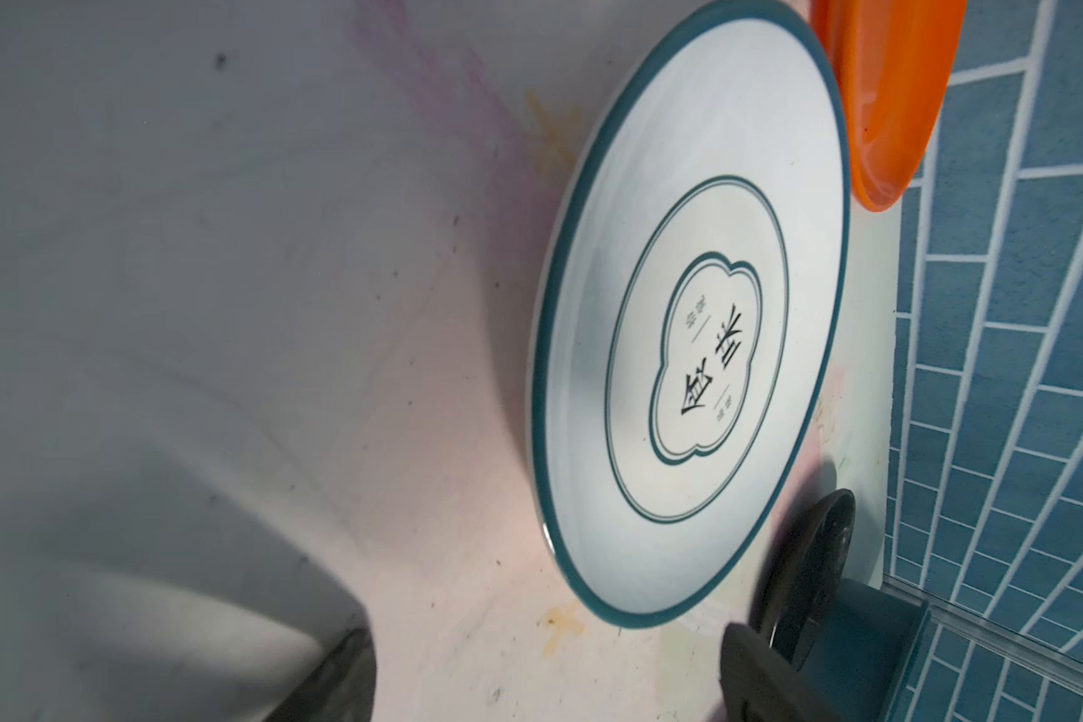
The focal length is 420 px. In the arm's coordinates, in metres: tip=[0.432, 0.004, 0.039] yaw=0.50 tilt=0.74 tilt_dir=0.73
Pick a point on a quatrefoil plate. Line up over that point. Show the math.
Quatrefoil plate: at (690, 353)
Spot straight below the gripper: (474, 579)
Error right in the image ~ 0.087 m
Error up in the image ~ 0.046 m
Image right, in the arm's axes = (cos(yaw), sin(yaw)) = (cos(0.50), sin(0.50)) = (0.878, 0.479)
Image up, in the arm's axes = (-sin(yaw), cos(yaw)) = (-0.479, 0.878)
Move = error right * image right + error up * image up = 0.087 * (0.878, 0.479) + 0.046 * (-0.479, 0.878) = (0.054, 0.082) m
New position = tip + move = (0.432, 0.004) + (0.054, 0.082) = (0.486, 0.086) m
Distance to move = sqrt(0.054**2 + 0.082**2) = 0.098 m
Lined up before the move (within 0.02 m)? 0.098 >= 0.02, so no
